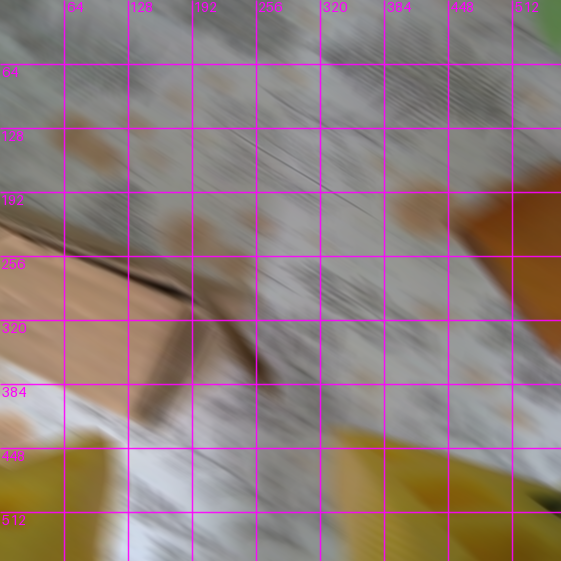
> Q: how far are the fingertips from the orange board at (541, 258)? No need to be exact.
About 0.29 m from the orange board at (541, 258).
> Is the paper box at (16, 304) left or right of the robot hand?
The answer is left.
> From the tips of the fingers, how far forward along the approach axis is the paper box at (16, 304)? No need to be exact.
About 0.08 m along the axis.
